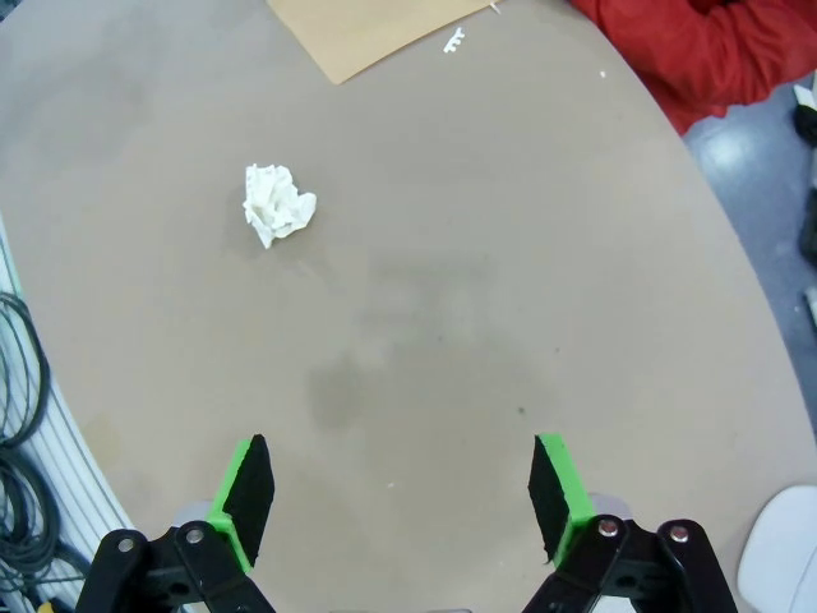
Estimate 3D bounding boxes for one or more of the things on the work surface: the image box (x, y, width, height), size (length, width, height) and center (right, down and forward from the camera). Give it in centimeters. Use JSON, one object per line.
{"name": "crumpled white paper", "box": [244, 165, 73, 84], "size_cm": [5.5, 4.8, 3.0], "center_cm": [-9.6, -8.0, 32.9]}

